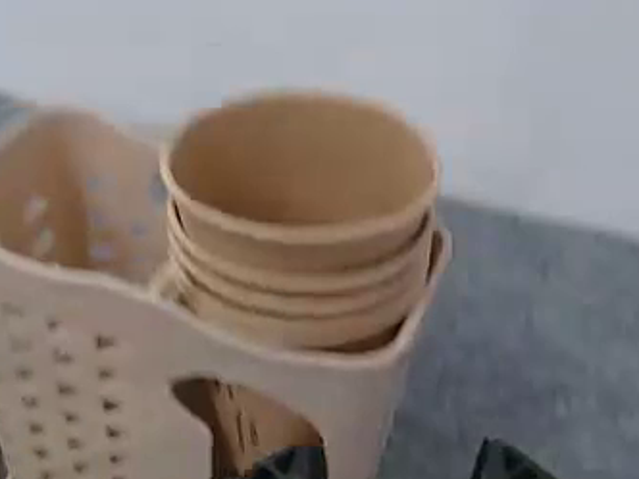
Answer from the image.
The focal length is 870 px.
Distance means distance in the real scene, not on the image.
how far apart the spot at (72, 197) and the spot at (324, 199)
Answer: From the spot at (72, 197) to the spot at (324, 199) it is 0.100 metres.
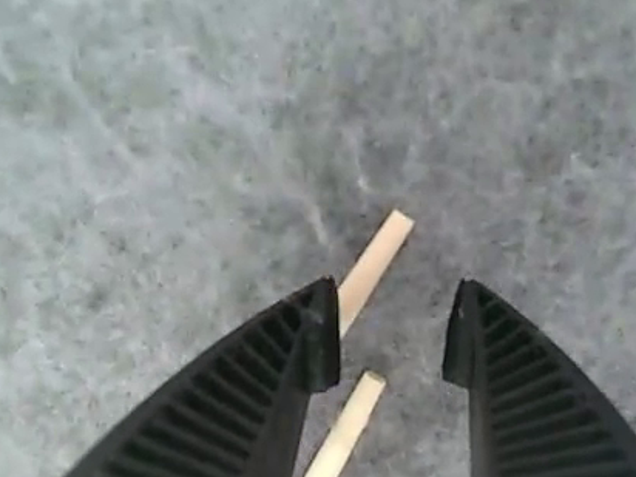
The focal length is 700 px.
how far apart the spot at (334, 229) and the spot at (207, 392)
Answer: From the spot at (334, 229) to the spot at (207, 392) it is 0.044 metres.
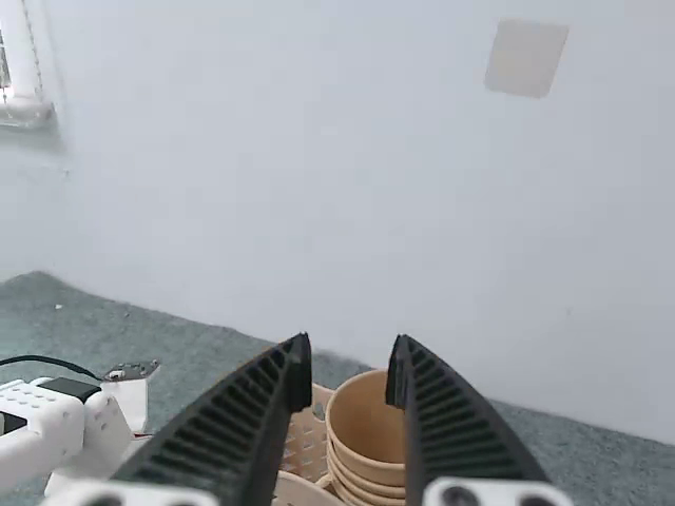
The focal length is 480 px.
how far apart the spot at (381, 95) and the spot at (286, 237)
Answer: From the spot at (381, 95) to the spot at (286, 237) it is 0.211 metres.
